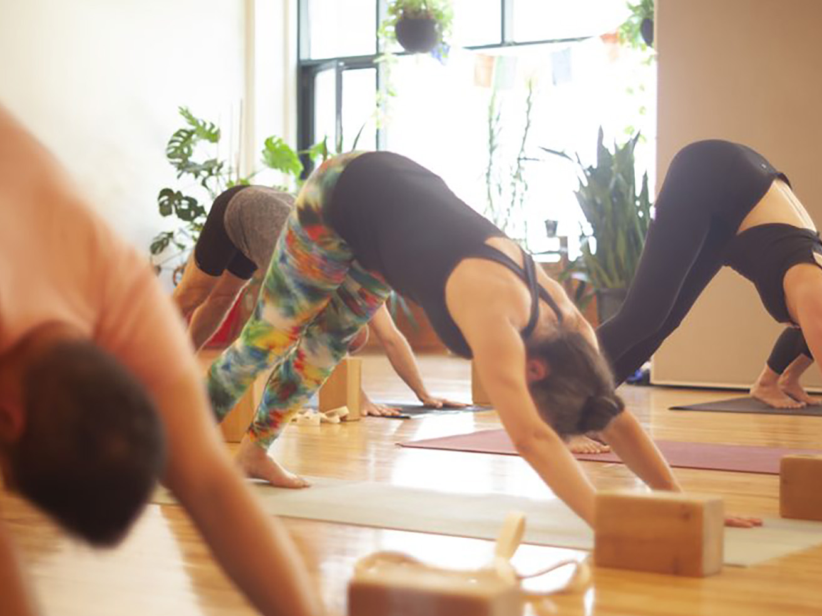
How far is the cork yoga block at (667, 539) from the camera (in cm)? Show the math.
Endpoints: (593, 531), (724, 537)
True span ≈ 22.2 cm
Span in pixels = √((724 − 593)² + (537 − 531)²) = 131 px
Focal length ≈ 1340 px
Depth = focal length × true span / span in pixels = 1340 × 22.2 / 131 = 227.1 cm
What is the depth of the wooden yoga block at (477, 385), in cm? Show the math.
Endpoints: (471, 363), (489, 406)
True span ≈ 19.8 cm
Span in pixels = √((489 − 471)² + (406 − 363)²) = 47 px
Depth = focal length × true span / span in pixels = 1340 × 19.8 / 47 = 564.5 cm
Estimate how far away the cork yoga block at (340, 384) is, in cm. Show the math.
Endpoints: (347, 356), (347, 420)
True span ≈ 24.3 cm
Span in pixels = 420 − 356 = 64 px
Depth = focal length × true span / span in pixels = 1340 × 24.3 / 64 = 508.8 cm
